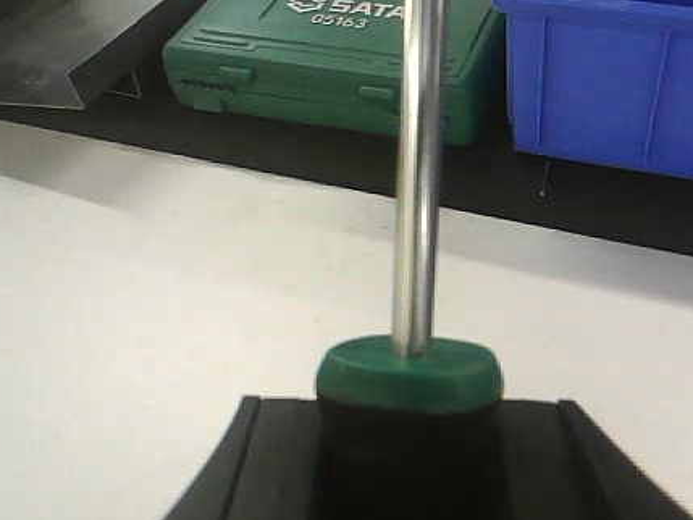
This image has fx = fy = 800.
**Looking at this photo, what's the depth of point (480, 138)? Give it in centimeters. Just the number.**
78.7

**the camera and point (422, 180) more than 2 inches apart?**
Yes

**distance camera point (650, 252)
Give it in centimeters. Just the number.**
70.3

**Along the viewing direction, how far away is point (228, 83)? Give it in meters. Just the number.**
0.833

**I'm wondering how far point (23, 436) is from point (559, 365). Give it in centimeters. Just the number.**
42.2

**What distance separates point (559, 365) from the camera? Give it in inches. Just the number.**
24.8

